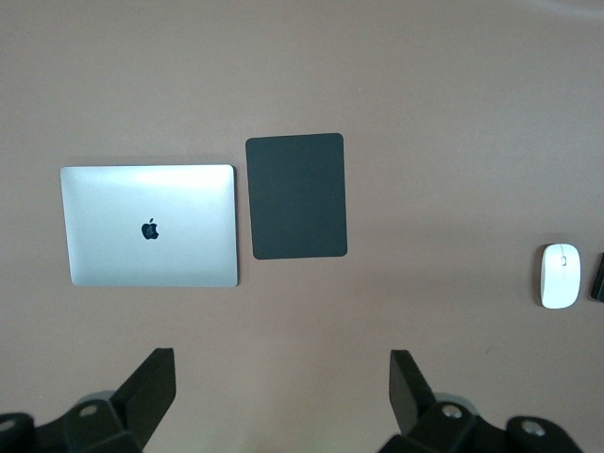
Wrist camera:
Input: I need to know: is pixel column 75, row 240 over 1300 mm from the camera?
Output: No.
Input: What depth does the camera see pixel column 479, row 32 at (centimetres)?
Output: From where the picture was taken, pixel column 479, row 32 is about 57.7 cm away.
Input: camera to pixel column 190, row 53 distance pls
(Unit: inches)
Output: Pixel column 190, row 53 has a depth from the camera of 23.5 in.
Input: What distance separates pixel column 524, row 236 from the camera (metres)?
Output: The z-distance from the camera to pixel column 524, row 236 is 0.619 m.
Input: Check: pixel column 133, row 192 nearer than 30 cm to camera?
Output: No.
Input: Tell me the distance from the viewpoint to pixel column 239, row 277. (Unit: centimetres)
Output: The camera sees pixel column 239, row 277 at a depth of 64.8 cm.
